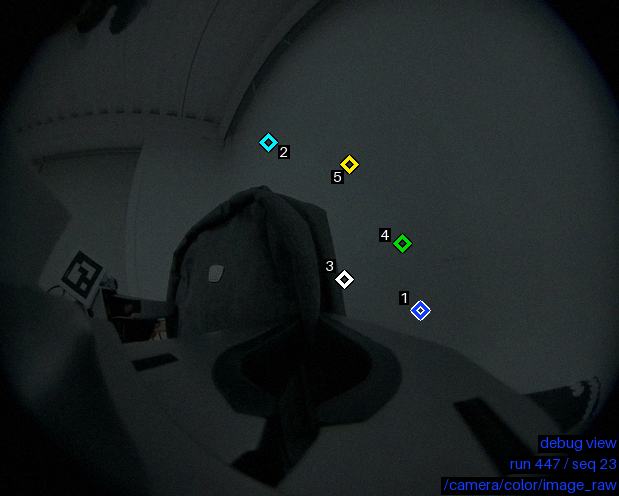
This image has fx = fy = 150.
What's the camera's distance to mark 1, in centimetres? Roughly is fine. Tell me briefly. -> 28 centimeters or so.
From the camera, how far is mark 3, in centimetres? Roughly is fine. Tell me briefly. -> 44 centimeters or so.
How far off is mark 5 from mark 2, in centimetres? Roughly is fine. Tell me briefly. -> I'd say 66 centimeters.
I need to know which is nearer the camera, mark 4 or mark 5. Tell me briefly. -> Mark 4 is closest.
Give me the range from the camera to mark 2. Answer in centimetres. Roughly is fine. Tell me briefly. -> It's 78 centimeters away.
